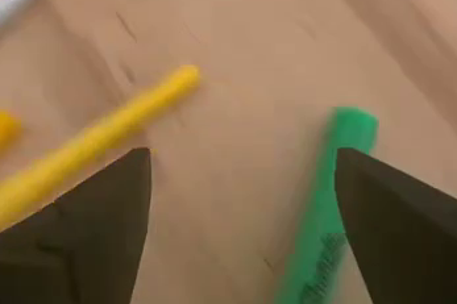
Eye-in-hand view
Operator question: how far should I jog the arm left/right and up/down to center on the green marker at (323, 217) in centimetres? Positive means left and down.
Answer:
(-3.1, +4.1)
Is the slim yellow marker at (73, 159) within a radius of 3 cm around the gripper fingertips?
Answer:
no
What's the forward offset of the green marker at (323, 217) from the fingertips along the tool axis in centimetres?
Answer:
3.3
